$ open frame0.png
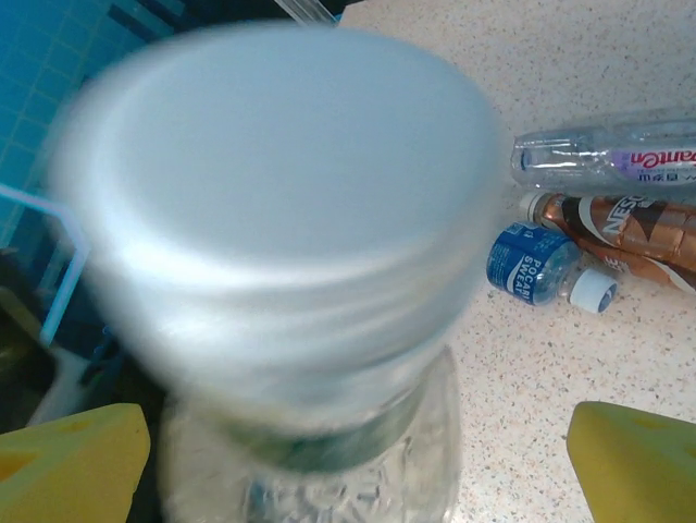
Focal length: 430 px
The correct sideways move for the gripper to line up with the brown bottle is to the right.
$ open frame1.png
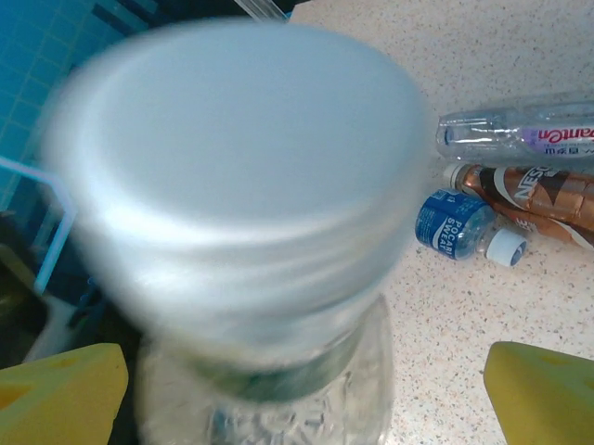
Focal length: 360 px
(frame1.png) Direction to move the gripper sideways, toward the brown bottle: right.
